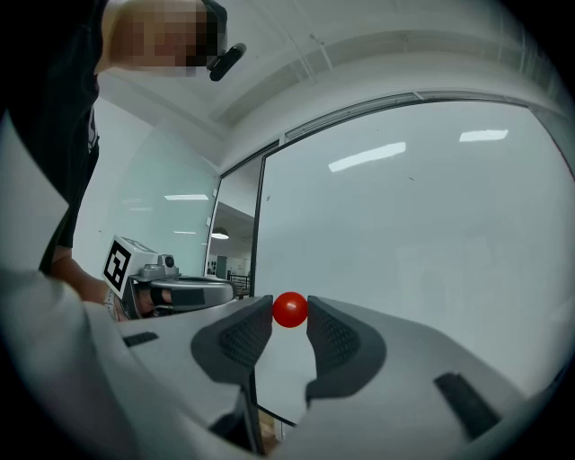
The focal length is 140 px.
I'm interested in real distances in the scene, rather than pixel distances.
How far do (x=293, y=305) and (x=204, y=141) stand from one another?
7.584 feet

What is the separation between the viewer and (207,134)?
62.96 inches

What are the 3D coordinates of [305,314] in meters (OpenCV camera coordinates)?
(0.014, 0.071, 0.103)

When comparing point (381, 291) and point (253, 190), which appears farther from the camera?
point (253, 190)

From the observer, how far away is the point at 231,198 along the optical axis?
1.899m

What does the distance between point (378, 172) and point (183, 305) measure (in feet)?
1.352

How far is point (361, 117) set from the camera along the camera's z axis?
0.316 m

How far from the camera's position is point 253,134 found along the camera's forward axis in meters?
1.350

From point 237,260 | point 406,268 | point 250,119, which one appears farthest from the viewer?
point 237,260

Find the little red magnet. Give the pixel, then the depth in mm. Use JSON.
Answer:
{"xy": [290, 309], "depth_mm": 103}

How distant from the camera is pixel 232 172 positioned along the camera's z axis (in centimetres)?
146.5

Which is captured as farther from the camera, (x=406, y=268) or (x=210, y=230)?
(x=210, y=230)

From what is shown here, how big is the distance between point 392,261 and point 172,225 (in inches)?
57.27

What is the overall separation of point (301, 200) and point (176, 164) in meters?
1.398

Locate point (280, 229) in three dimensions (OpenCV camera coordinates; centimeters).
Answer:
(-2.3, 0.0, 36.7)

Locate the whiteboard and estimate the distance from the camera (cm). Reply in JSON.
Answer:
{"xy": [412, 225], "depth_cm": 20.3}

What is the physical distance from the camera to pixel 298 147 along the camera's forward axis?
420mm

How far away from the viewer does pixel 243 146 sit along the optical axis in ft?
4.493

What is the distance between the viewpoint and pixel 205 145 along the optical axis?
156.3 centimetres
